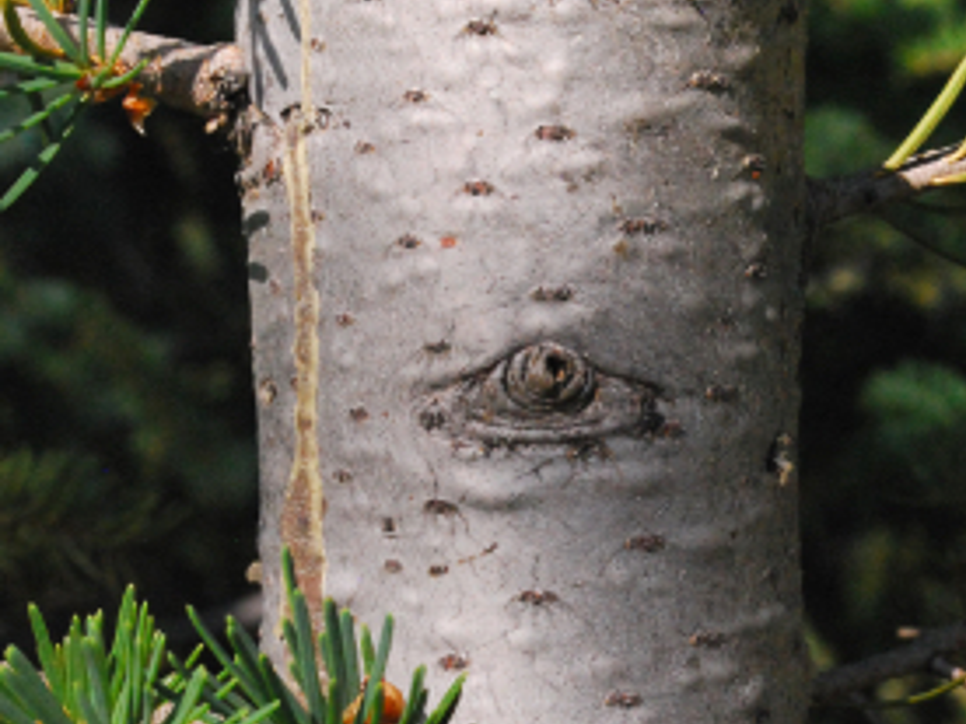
Report the depth value at the eye-shaped knot at <544, 400>. (in inches) Round it.
Answer:
About 16 inches
